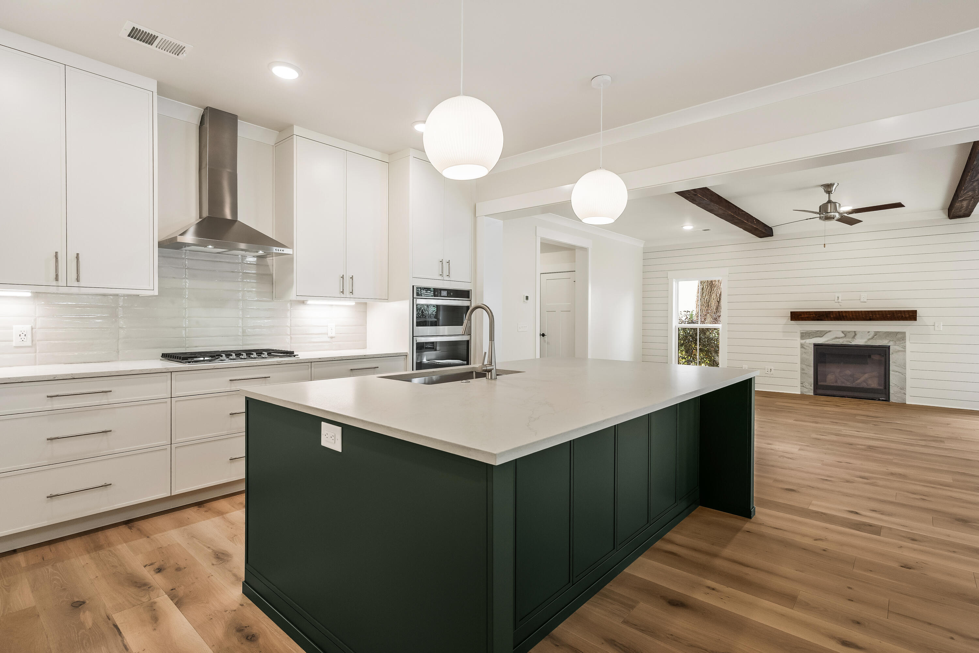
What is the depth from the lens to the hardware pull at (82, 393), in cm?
265.0
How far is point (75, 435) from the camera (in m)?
2.646
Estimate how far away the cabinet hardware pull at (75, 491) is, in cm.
265.6
